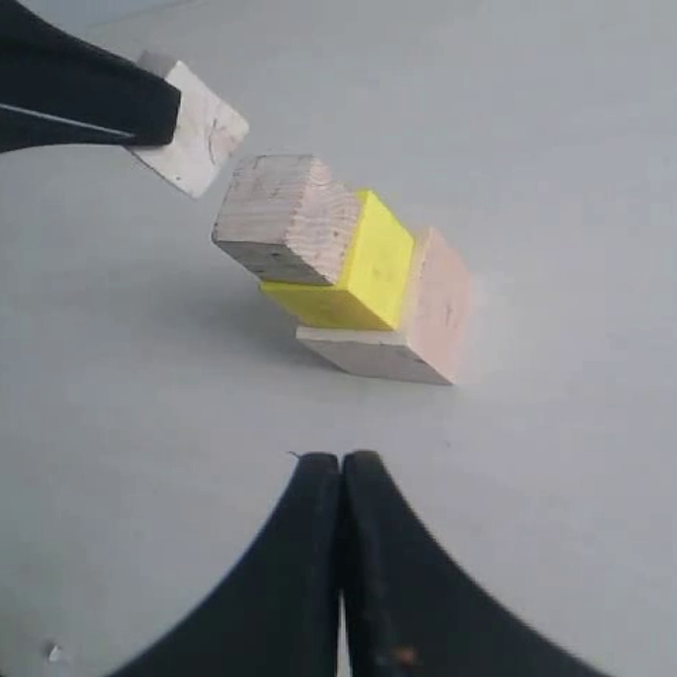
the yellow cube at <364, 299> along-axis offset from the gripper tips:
249 millimetres
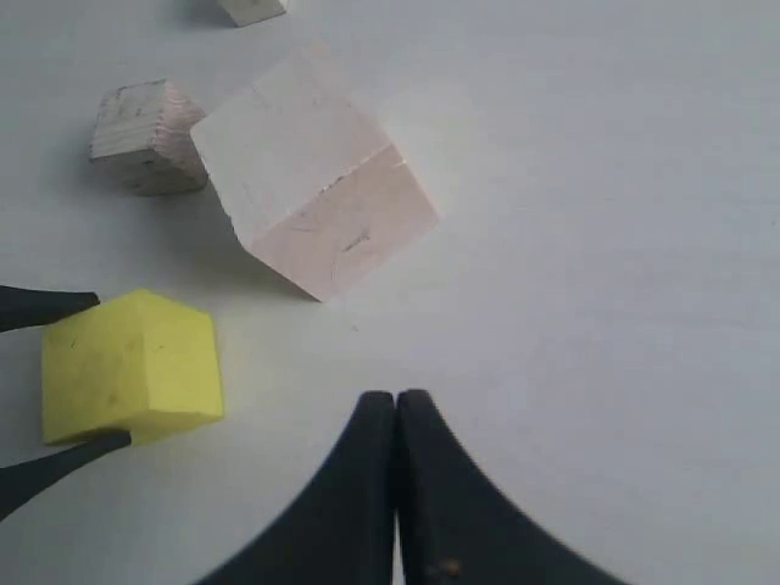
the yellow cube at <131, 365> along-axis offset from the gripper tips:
137 millimetres
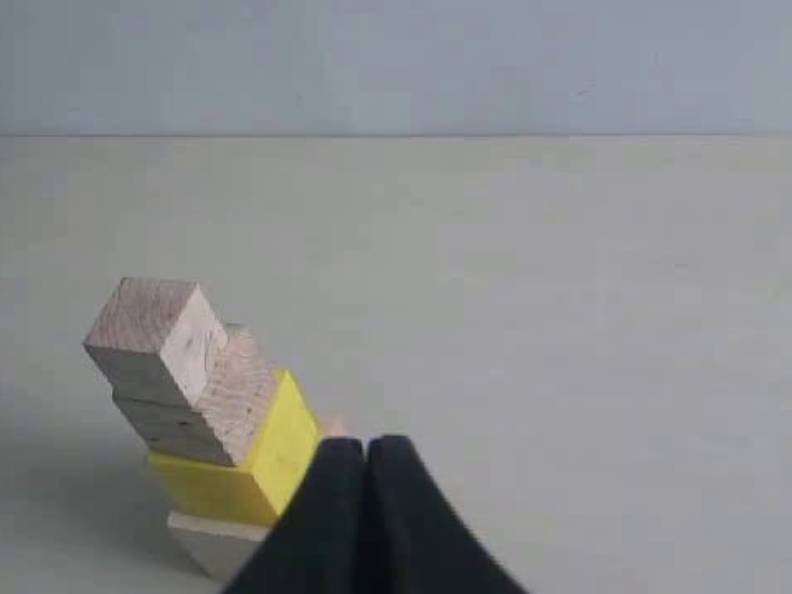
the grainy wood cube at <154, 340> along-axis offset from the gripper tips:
198 millimetres
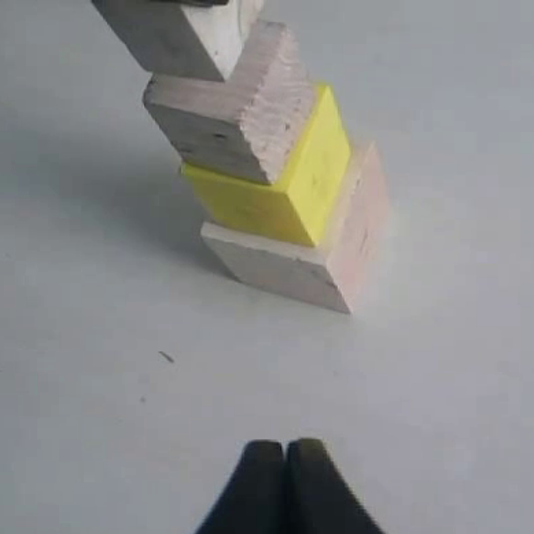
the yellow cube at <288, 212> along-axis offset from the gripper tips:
219 millimetres
